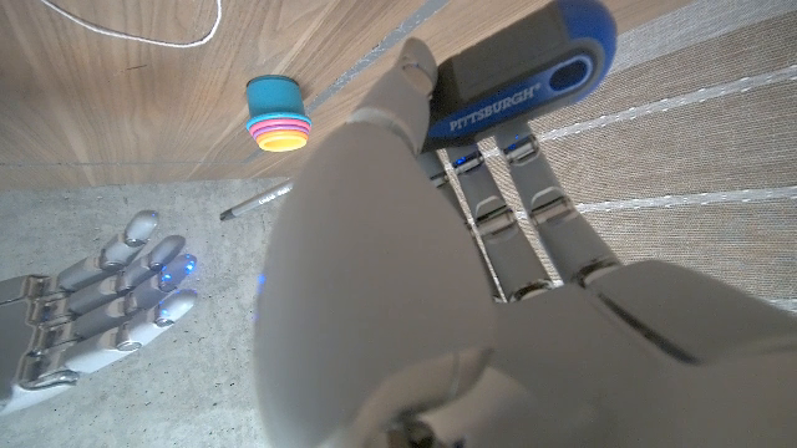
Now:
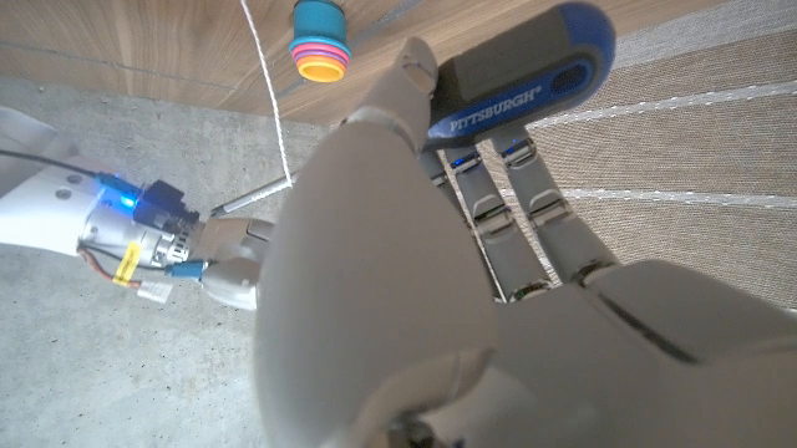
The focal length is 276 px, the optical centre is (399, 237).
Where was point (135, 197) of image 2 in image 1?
moved
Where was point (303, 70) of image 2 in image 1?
[263, 145]
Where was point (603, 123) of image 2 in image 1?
[570, 141]
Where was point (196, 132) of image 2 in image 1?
[167, 208]
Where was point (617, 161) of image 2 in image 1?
[590, 174]
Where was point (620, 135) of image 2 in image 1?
[589, 149]
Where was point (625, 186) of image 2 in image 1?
[604, 197]
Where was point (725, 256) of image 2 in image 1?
[716, 254]
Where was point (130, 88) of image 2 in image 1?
[91, 180]
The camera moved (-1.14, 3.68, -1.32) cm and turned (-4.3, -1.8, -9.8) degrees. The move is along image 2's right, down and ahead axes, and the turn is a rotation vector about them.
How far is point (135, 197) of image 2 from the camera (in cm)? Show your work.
In image 1: it moved, so can't triangulate
Depth ≈ 23.4 cm
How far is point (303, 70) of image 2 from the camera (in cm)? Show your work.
In image 1: (263, 145)
Lens distortion: small, but non-square pixels can throw off triangulation
Depth ≈ 33.7 cm
